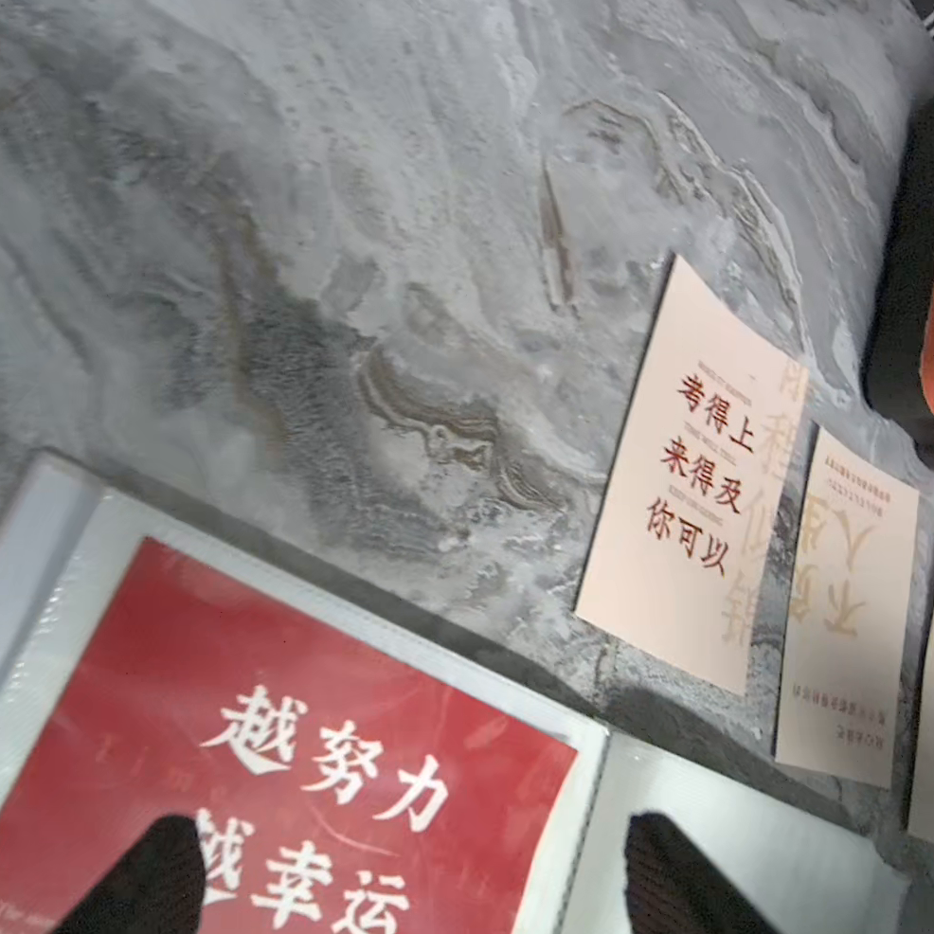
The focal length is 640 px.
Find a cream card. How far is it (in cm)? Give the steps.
Pixel: (675, 564)
Edges: (657, 657), (746, 325)
Span in the image = √((746 - 657)² + (657 - 325)²) = 344 px
Physical span ≈ 14.1 cm
Distance = focal length · physical span / span in the image = 640 · 14.1 / 344 = 26.2 cm
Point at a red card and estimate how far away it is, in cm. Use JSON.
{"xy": [367, 793], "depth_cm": 17.5}
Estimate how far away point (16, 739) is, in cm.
14.0
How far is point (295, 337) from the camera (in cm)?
18.3
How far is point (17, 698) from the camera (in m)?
0.141
